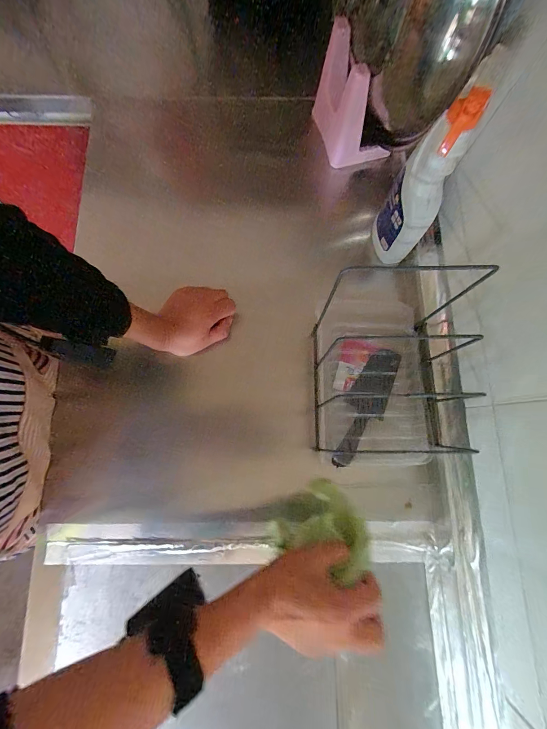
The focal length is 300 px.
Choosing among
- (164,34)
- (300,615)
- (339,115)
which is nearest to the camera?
(300,615)

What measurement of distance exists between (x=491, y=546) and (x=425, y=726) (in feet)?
0.738

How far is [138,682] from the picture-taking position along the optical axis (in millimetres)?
215

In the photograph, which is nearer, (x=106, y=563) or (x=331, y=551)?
(x=331, y=551)

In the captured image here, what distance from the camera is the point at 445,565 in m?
0.388

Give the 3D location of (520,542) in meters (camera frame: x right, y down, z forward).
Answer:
(0.274, 0.197, 0.335)

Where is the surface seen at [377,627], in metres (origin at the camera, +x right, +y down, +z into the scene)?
(0.092, 0.232, 0.267)

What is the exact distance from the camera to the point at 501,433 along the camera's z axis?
1.131 ft

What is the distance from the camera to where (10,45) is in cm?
75.2

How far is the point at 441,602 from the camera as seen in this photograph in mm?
381

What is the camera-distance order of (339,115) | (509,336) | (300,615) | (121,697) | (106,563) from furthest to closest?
(339,115)
(106,563)
(509,336)
(300,615)
(121,697)

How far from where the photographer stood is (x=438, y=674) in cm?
36.5

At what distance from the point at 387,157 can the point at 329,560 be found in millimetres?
577

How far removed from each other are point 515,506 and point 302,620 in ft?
0.873

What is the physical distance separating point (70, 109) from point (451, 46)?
677 mm

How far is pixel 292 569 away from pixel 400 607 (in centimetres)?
21.0

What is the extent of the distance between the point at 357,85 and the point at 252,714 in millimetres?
805

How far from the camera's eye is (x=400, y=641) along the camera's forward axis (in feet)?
1.232

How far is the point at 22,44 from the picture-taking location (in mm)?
754

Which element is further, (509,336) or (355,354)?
(355,354)

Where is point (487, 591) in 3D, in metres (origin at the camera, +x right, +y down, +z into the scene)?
(0.242, 0.257, 0.342)

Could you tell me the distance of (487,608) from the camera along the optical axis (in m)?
0.340

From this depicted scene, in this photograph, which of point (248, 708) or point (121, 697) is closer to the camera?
point (121, 697)
